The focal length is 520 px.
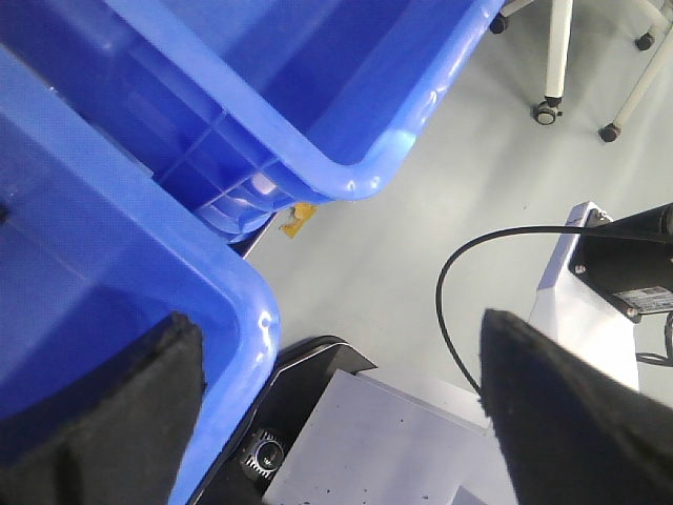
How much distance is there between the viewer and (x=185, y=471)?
15.9 cm

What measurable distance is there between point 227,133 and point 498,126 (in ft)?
4.823

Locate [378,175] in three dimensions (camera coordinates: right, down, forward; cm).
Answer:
(1.7, -2.4, 21.8)

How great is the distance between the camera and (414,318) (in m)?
1.275

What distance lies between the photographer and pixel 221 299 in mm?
182

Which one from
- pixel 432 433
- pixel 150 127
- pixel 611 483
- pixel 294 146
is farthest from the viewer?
pixel 432 433

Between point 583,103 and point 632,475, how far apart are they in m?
1.918

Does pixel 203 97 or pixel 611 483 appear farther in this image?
pixel 203 97

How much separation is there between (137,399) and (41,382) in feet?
0.822

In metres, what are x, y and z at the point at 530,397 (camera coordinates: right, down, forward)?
(0.034, 0.029, 0.091)

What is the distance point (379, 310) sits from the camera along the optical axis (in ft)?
4.056

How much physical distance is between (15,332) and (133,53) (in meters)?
0.176

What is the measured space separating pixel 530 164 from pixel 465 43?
141.6 cm

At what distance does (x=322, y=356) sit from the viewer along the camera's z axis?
1057mm

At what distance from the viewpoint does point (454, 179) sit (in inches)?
56.59

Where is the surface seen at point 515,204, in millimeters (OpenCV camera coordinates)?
(520, -78, 1514)

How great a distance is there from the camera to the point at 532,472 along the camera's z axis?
0.093 m

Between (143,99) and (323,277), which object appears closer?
(143,99)

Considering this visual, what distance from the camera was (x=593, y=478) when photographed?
75 mm

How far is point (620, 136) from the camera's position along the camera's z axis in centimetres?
179.7

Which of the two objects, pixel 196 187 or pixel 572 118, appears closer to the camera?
pixel 196 187

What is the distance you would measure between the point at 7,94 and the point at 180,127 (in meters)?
0.085

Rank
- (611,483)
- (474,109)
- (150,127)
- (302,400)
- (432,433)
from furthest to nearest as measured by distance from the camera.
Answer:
(474,109) > (302,400) > (432,433) > (150,127) > (611,483)
